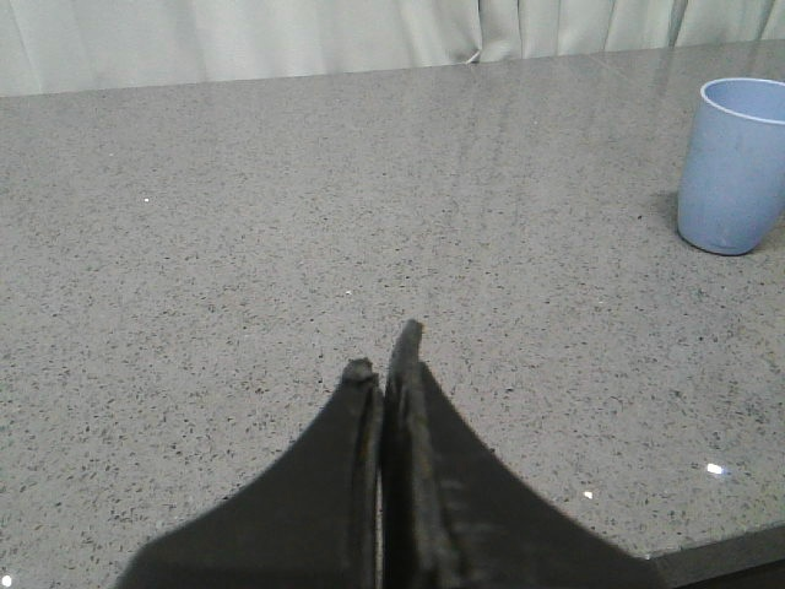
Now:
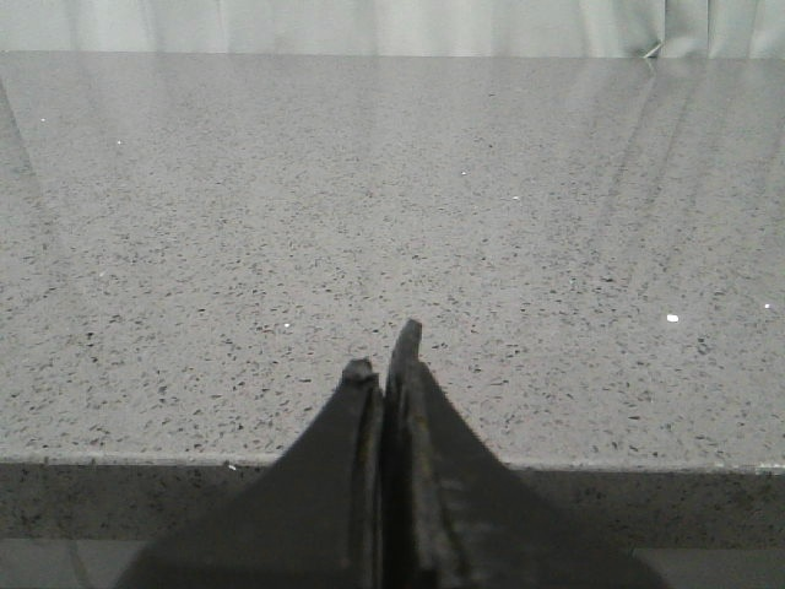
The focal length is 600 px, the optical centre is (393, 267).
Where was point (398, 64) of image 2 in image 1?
[231, 94]
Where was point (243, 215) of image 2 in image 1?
[88, 359]
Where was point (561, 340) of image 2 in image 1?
hidden
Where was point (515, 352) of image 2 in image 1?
hidden
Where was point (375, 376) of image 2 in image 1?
on the gripper
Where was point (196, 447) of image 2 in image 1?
out of view
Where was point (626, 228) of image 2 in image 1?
[442, 318]
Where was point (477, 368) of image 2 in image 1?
hidden
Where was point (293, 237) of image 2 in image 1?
[142, 383]
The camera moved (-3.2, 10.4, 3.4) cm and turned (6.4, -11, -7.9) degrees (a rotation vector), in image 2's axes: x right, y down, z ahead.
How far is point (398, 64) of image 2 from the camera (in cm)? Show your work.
Same point in image 1: (231, 94)
Lens distortion: small
Without the rotation = (231, 94) rotated by (-6.4, 11, 7.9) degrees = (371, 157)
Shift in y = 157 - 64 = 93 px
Pixels from centre = 157 - 267 = -110 px
Depth = (focal length * move down - pixels from centre * move ahead) / shift = (600 * 10.4 - (-110) * 3.4) / 93 = (6240 - (-374)) / 93 = 6614 / 93 = 71.1 cm
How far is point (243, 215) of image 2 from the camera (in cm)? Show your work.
Same point in image 1: (88, 359)
Lens distortion: small
Without the rotation = (88, 359) rotated by (-6.4, 11, 7.9) degrees = (204, 386)
Shift in y = 386 - 215 = 171 px
Pixels from centre = 386 - 267 = 119 px
Depth = (focal length * move down - pixels from centre * move ahead) / shift = (600 * 10.4 - 119 * 3.4) / 171 = (6240 - 404.6) / 171 = 5835.4 / 171 = 34.1 cm
